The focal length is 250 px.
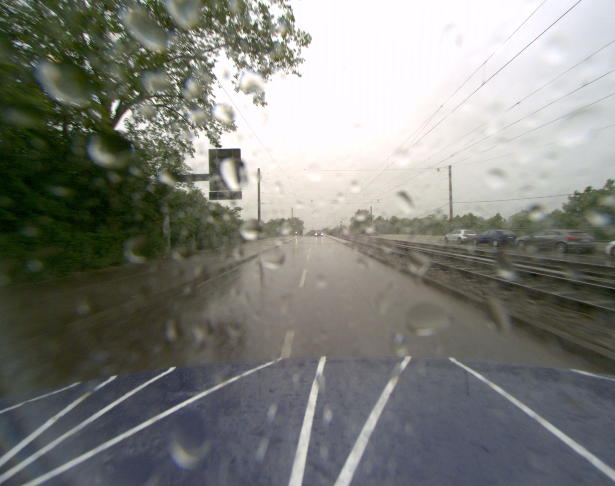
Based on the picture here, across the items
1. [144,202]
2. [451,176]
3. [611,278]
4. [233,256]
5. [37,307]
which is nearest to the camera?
[37,307]

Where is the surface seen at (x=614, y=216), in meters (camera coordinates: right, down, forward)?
(27.62, -2.33, 20.65)

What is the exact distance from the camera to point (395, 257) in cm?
1284

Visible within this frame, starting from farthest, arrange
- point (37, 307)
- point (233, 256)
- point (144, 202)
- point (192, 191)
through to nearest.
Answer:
point (192, 191), point (233, 256), point (144, 202), point (37, 307)

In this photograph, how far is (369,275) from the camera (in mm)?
8583

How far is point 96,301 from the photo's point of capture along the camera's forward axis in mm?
6214

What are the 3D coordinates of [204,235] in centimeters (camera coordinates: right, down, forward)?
(-824, -68, 2096)

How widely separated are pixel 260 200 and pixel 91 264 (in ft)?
103

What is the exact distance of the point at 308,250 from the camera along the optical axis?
1933 cm

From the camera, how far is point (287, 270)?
1075 cm

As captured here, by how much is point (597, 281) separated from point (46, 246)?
50.6 feet

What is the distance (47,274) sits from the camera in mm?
8057

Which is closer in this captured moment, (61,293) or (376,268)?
(61,293)

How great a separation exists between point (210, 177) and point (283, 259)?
6269mm

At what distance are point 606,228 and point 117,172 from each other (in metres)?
35.1

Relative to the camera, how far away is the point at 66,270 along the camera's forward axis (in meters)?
8.68

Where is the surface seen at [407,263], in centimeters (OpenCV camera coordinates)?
(435, 87, 1065)

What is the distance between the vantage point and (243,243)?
29.5 metres

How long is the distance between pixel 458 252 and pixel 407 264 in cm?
677

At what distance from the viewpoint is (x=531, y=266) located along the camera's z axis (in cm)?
806

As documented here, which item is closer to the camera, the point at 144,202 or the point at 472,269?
the point at 472,269

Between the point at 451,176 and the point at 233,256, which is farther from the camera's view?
the point at 451,176

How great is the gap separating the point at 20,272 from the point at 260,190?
1332 inches
